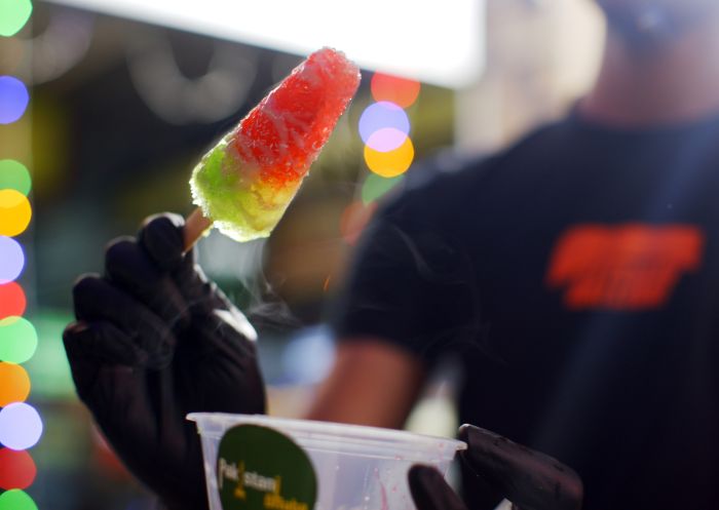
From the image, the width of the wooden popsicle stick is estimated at 1.0 centimeters.
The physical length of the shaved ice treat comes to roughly 11.0 centimeters.
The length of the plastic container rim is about 11.6 centimeters.
